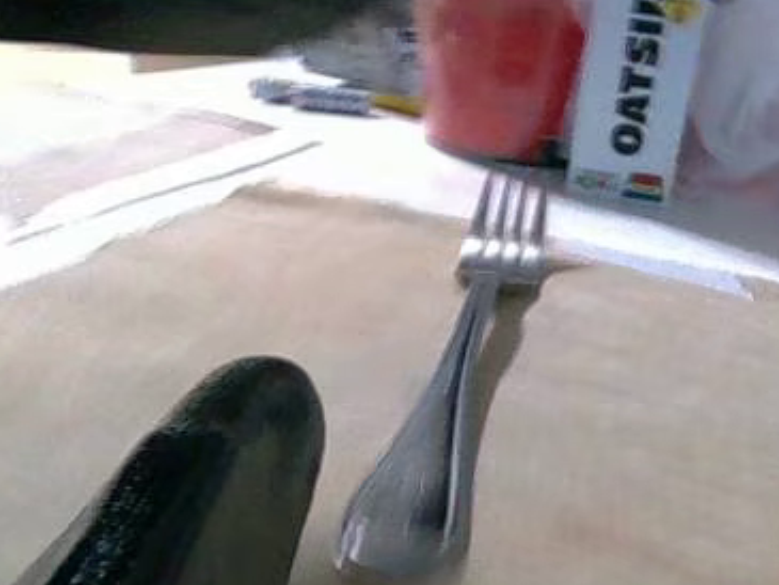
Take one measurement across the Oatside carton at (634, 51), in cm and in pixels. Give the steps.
Physical span: about 4.5 cm
Edges: (588, 44), (696, 61)
Span in pixels = sqrt((696 - 588)^2 + (61 - 44)^2) = 109 px
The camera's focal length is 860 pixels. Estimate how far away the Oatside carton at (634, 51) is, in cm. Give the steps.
Distance from the camera = focal length * physical span / span in pixels = 860 * 4.5 / 109 = 35.5 cm
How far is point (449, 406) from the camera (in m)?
0.182
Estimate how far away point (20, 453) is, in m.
0.150
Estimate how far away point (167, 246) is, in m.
0.260
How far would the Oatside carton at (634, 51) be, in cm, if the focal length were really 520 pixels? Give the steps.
Distance from the camera = focal length * physical span / span in pixels = 520 * 4.5 / 109 = 21.5 cm
